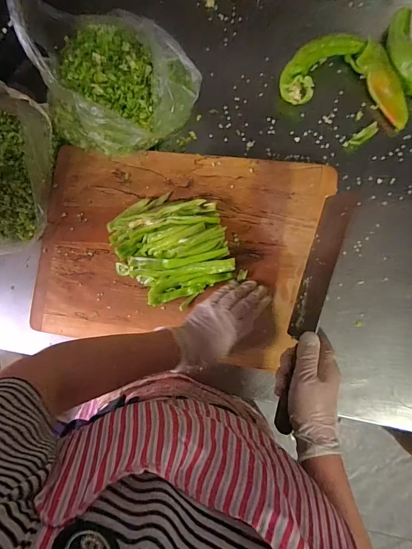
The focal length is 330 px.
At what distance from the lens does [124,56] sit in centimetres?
54.6

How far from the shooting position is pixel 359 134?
59.3 centimetres

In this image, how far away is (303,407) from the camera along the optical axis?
0.39 m

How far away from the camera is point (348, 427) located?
123.8 centimetres

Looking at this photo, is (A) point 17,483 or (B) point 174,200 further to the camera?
(B) point 174,200

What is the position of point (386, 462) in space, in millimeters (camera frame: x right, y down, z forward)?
(639, 672, 1240)

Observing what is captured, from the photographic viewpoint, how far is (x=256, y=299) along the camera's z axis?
1.731 ft

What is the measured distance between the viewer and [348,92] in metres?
0.60

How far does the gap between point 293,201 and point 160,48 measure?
12.81 inches

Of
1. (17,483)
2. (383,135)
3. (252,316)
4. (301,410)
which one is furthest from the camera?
(383,135)

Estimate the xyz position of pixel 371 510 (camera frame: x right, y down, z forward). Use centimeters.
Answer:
(58.6, 84.8, 123.9)

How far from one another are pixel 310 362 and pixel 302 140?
0.40 metres

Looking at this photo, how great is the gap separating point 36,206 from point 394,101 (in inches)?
24.77

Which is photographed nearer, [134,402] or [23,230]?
[134,402]

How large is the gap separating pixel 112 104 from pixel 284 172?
30.5 centimetres

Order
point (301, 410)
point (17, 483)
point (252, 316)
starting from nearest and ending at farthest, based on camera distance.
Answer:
1. point (17, 483)
2. point (301, 410)
3. point (252, 316)

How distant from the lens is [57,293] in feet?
1.84

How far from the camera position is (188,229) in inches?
20.55

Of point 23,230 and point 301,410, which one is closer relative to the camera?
point 301,410

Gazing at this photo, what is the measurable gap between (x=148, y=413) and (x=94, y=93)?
0.50m

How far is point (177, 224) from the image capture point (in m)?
0.52

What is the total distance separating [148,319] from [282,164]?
0.34 meters

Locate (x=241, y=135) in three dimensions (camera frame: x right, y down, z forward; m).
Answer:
(0.061, -0.255, 0.609)
